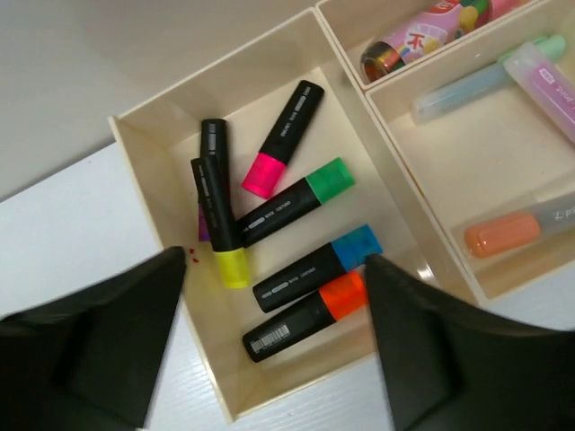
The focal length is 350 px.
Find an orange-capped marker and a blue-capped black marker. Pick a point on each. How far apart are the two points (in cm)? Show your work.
Orange-capped marker: pixel (326, 305), depth ≈ 26.4 cm
Blue-capped black marker: pixel (342, 255), depth ≈ 26.6 cm
Difference in the image plane ≈ 3.9 cm
Depth difference = 26.6 - 26.4 = 0.2 cm
Total distance = √(difference in the image plane² + depth difference²) = √(3.9² + 0.2²) = 3.9 cm
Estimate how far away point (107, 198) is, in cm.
32.7
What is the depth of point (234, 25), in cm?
26.7
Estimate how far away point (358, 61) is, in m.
0.294
